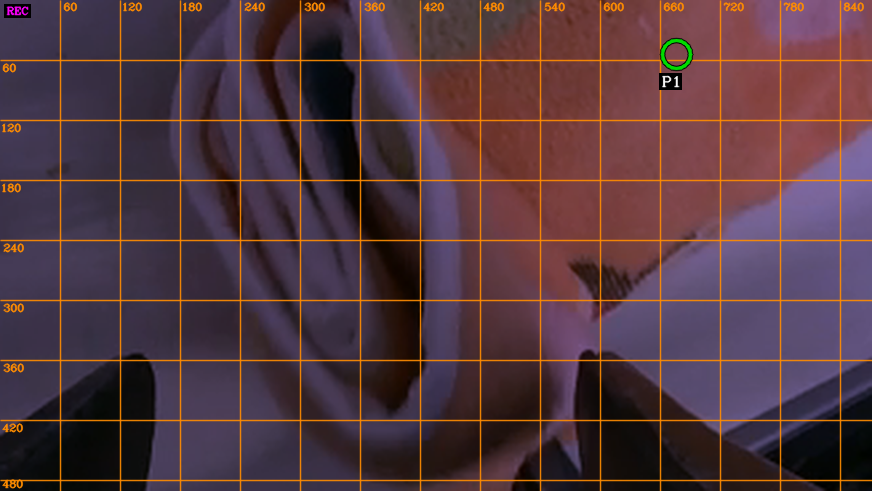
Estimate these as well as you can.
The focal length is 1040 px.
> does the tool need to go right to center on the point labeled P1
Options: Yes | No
Yes
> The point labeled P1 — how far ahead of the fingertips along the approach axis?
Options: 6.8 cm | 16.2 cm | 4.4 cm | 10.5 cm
6.8 cm
